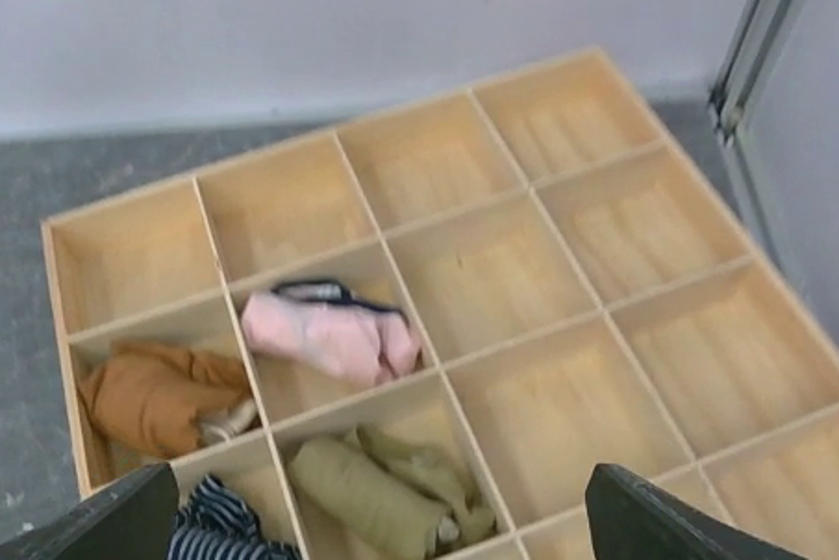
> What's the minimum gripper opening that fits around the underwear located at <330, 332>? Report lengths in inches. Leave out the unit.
1.8
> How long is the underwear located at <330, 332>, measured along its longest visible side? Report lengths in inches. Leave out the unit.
4.7
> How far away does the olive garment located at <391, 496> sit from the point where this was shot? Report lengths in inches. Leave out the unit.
16.0
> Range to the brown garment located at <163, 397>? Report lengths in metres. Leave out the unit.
0.432
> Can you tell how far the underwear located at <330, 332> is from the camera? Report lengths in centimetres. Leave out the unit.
46.7
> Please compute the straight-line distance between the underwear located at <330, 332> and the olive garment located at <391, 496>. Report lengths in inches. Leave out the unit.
4.7
